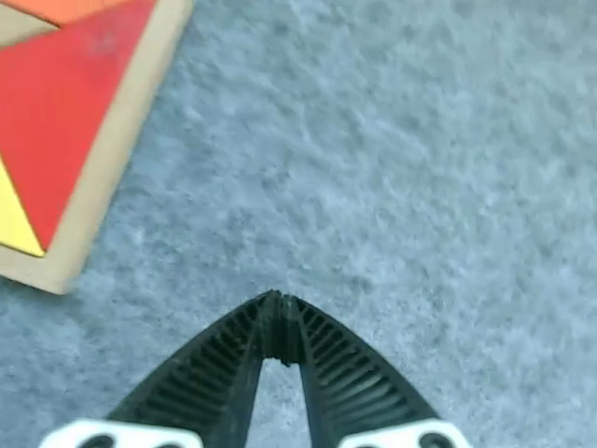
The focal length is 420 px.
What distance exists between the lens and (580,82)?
17.2 cm

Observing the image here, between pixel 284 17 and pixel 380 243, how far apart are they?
93 millimetres

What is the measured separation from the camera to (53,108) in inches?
5.51

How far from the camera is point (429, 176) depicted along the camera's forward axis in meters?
0.163

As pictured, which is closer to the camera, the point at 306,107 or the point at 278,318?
the point at 278,318

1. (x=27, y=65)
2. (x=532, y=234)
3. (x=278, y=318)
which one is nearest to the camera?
(x=278, y=318)

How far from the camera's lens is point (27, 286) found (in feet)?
0.475

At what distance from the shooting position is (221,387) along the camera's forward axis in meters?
0.087

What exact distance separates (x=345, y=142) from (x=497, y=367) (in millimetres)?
103

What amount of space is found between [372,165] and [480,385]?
0.304 feet

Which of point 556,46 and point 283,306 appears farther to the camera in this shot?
point 556,46

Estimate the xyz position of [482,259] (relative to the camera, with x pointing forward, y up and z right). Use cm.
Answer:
(16.3, -1.3, 6.7)

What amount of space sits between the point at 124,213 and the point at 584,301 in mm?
177

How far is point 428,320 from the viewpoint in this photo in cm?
16.0

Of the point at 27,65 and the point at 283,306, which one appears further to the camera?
the point at 27,65

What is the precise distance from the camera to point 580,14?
6.85 inches

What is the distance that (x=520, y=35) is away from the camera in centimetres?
17.0

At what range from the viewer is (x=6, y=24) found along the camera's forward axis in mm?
140

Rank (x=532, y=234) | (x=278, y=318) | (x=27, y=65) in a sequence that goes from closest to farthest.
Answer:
1. (x=278, y=318)
2. (x=27, y=65)
3. (x=532, y=234)

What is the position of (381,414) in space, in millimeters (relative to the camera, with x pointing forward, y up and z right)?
(80, -36, 14)

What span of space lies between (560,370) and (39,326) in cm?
19.1

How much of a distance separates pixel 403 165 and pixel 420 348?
0.228ft

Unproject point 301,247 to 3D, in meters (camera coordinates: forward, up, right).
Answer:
(0.155, -0.009, -0.003)
